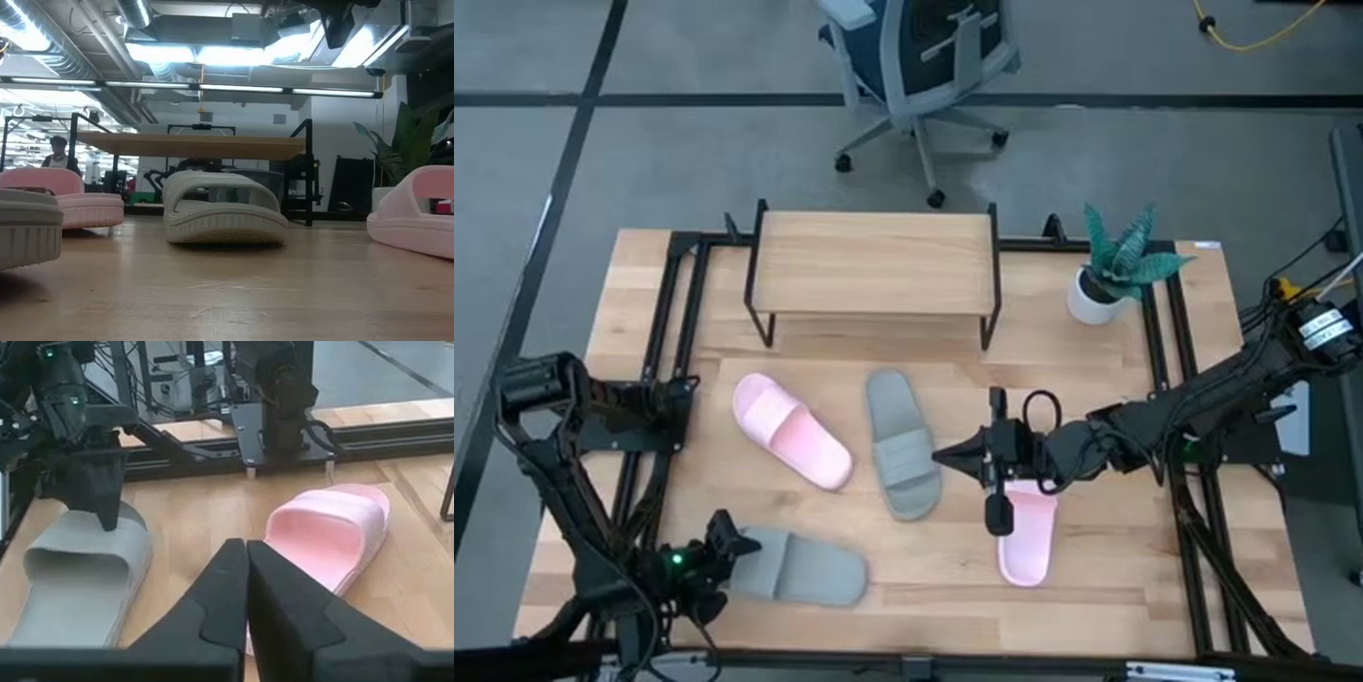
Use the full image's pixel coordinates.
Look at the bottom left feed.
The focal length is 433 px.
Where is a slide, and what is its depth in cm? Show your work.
Position in the image: (83, 568)
Opposite edges: (24, 566), (139, 587)
Size in the image = √((139 - 24)² + (587 - 566)²) = 117 px
Physical size ≈ 11.4 cm
Distance from the camera = focal length · physical size / size in the image = 433 · 11.4 / 117 = 42.2 cm
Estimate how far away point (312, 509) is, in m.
0.406
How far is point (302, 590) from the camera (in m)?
0.076
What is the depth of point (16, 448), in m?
0.391
